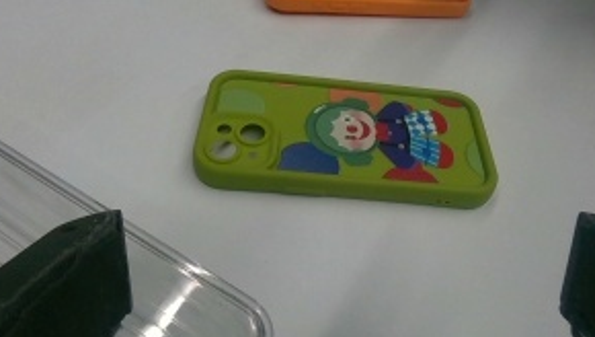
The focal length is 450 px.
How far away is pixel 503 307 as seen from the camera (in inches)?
7.32

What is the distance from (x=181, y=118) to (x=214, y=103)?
0.073 feet

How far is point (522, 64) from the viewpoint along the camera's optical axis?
30.5cm

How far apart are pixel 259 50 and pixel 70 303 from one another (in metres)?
0.24

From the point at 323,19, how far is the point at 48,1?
0.615 ft

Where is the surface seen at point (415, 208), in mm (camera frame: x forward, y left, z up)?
(217, -58, -20)

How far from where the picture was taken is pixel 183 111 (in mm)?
249

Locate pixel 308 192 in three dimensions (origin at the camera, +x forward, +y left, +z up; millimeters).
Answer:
(214, -6, -12)

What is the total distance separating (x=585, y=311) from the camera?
80 mm

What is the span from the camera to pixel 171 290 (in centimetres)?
18.0

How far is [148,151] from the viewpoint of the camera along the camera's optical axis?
228mm

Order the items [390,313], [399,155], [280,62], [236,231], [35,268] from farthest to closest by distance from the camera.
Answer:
[280,62], [399,155], [236,231], [390,313], [35,268]

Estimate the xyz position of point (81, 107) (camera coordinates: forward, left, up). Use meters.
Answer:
(0.245, 0.118, 0.033)

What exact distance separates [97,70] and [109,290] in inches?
8.69

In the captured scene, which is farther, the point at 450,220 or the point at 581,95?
the point at 581,95

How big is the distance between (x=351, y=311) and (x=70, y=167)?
151 millimetres

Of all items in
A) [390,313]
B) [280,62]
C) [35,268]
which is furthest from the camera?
[280,62]

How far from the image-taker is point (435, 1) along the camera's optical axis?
1.140 feet

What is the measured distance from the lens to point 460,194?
213 millimetres

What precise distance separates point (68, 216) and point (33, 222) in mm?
14

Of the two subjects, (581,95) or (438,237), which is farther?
(581,95)

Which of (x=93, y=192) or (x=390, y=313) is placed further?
(x=93, y=192)

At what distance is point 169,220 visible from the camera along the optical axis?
0.662 feet
